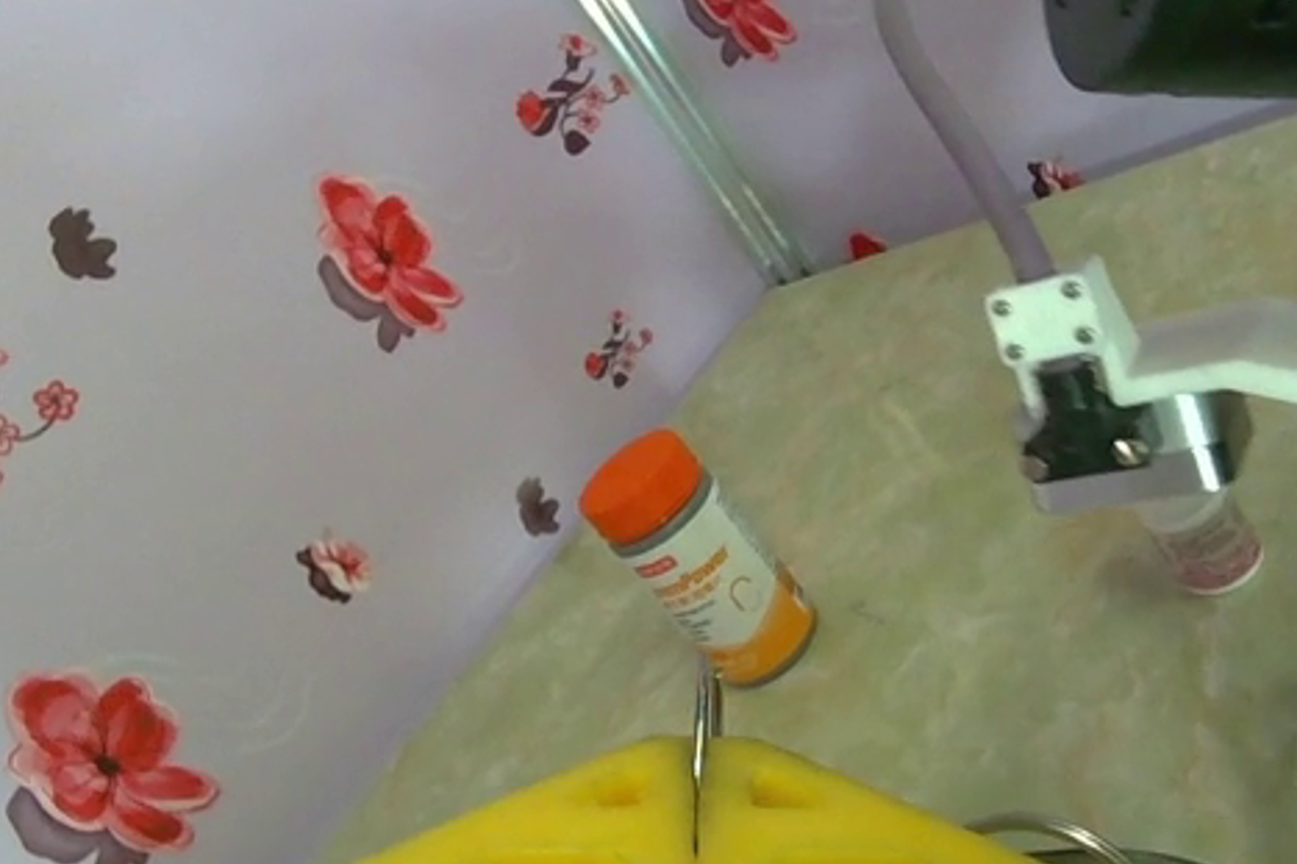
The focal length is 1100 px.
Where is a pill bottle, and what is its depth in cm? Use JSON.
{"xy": [651, 498], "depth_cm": 43.8}
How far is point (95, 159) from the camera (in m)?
0.61
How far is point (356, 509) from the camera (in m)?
0.67
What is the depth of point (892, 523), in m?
0.51
